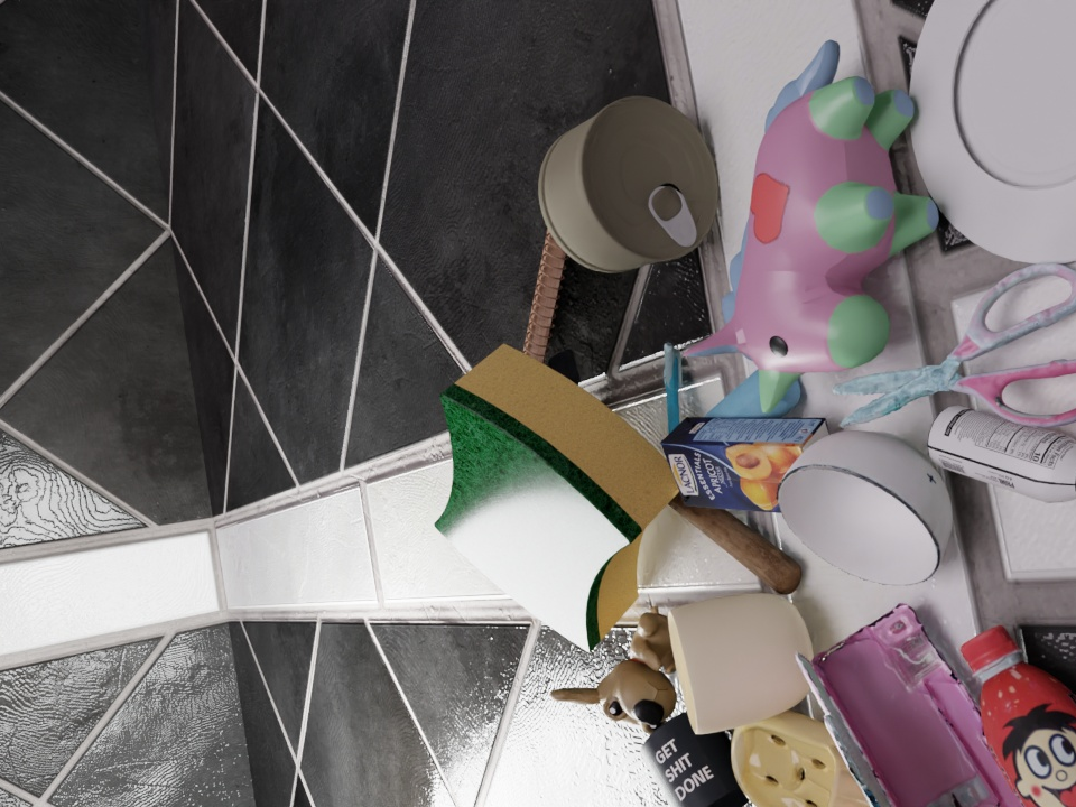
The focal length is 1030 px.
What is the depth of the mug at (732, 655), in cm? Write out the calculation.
Edge pixels: (676, 675), (812, 643)
Real size across the view: about 10.7 cm
Size in the image = sqrt((812 - 676)^2 + (675 - 643)^2) = 140 px
Distance = focal length * real size / size in the image = 1030 * 10.7 / 140 = 78.7 cm
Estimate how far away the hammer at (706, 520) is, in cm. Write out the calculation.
Edge pixels: (548, 361), (794, 591)
Real size across the view: about 29.1 cm
Size in the image = sqrt((794 - 548)^2 + (591 - 361)^2) = 337 px
Distance = focal length * real size / size in the image = 1030 * 29.1 / 337 = 88.9 cm
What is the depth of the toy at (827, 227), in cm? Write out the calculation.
Edge pixels: (837, 44), (710, 415)
Real size across the view: about 26.3 cm
Size in the image = sqrt((837 - 710)^2 + (415 - 44)^2) = 392 px
Distance = focal length * real size / size in the image = 1030 * 26.3 / 392 = 69.1 cm
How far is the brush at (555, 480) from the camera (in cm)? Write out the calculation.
Edge pixels: (441, 402), (639, 561)
Real size across the view: about 22.2 cm
Size in the image = sqrt((639 - 441)^2 + (561 - 402)^2) = 254 px
Distance = focal length * real size / size in the image = 1030 * 22.2 / 254 = 90.0 cm
